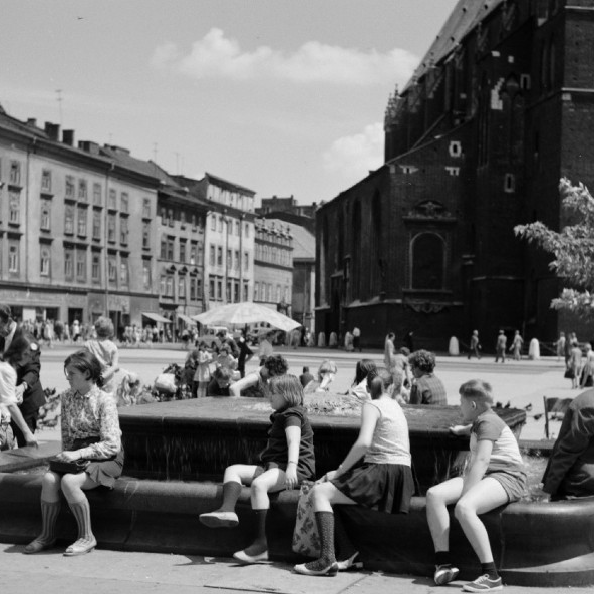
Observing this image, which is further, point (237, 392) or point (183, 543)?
point (237, 392)

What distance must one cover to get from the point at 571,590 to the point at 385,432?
1.57m

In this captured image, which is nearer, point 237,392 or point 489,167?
point 237,392

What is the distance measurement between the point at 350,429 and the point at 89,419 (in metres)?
2.18

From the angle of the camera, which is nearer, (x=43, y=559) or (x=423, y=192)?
(x=43, y=559)

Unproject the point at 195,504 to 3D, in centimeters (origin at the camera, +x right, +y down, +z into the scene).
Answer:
(-73, 149, 845)

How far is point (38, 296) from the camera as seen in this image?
77596 millimetres

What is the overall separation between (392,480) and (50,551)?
258 centimetres

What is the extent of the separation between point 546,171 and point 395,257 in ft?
38.9

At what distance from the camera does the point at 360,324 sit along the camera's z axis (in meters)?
71.3

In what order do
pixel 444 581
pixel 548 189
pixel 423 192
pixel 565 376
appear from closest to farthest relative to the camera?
1. pixel 444 581
2. pixel 565 376
3. pixel 548 189
4. pixel 423 192

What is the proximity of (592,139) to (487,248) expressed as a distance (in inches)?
338

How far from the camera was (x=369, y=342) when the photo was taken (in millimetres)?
68938

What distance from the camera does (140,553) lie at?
8480 mm

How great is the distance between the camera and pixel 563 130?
53871 mm

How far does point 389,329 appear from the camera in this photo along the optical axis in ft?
213

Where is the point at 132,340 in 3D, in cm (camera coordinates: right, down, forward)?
(-1054, 281, 7573)

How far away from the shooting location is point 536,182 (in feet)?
188

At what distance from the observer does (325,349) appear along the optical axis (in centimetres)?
7211

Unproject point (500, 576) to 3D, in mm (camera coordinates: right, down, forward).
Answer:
(1318, 1812, 7584)

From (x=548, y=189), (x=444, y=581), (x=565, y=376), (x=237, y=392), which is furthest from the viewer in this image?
(x=548, y=189)

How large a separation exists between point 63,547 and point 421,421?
3.21 m

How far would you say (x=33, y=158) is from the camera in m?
76.5
